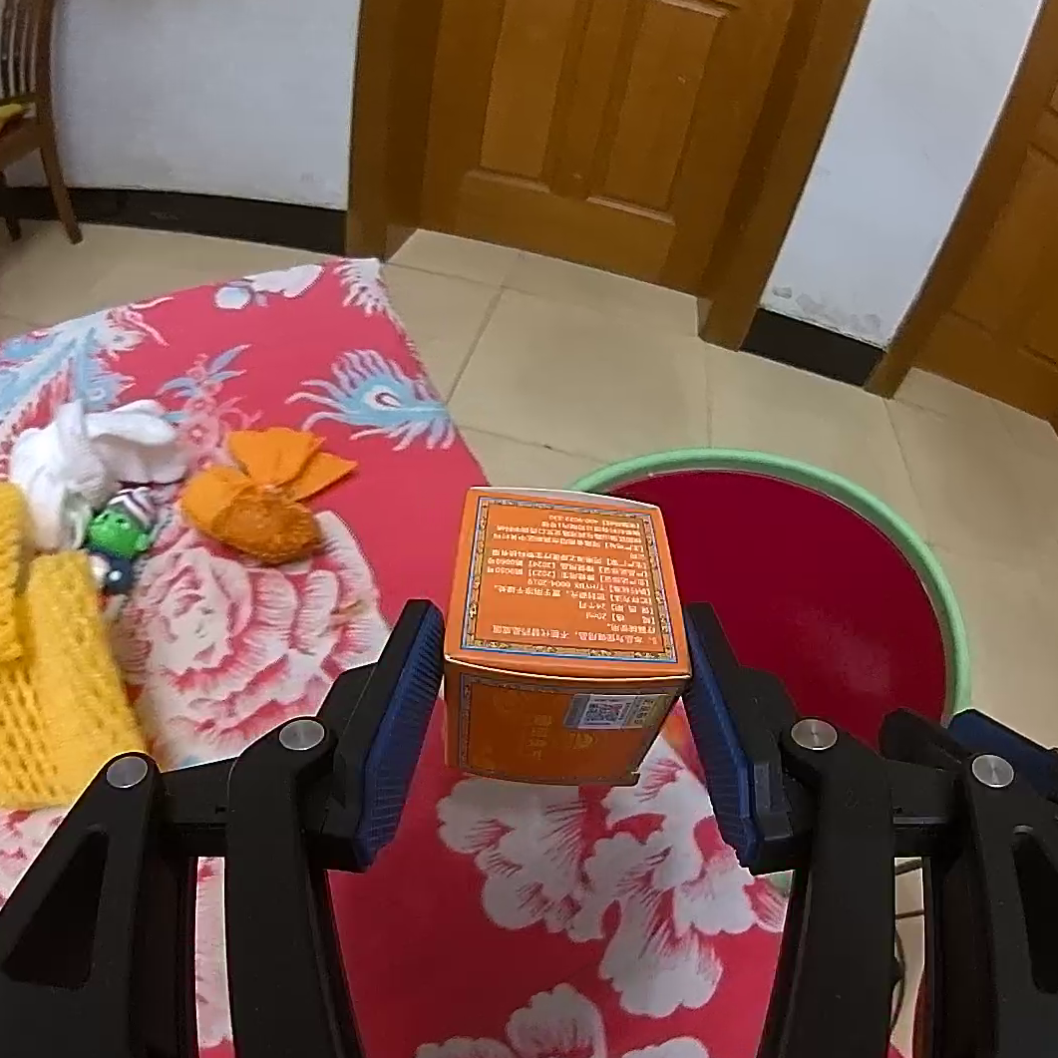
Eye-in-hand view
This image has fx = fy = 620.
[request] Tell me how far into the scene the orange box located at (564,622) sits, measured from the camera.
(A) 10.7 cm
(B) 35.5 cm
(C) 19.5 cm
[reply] A
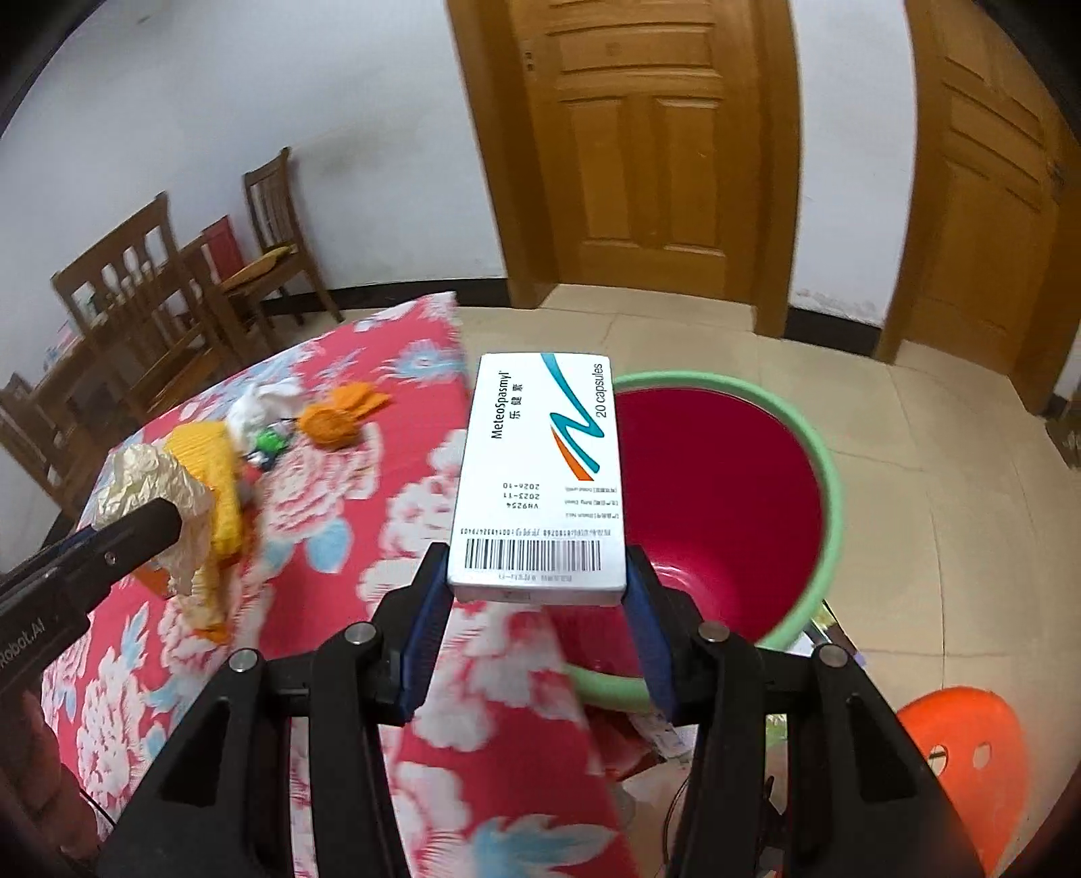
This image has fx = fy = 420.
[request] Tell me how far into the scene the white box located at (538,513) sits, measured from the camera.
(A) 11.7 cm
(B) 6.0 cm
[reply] A
